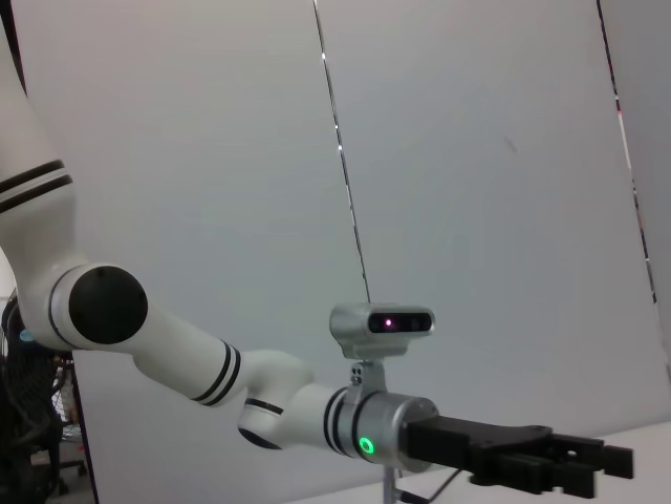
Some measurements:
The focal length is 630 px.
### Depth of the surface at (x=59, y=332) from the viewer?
19.8 inches.

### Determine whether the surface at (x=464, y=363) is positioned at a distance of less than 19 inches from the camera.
No.

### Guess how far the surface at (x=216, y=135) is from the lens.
34.8 inches.

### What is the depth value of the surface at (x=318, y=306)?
35.5 inches.

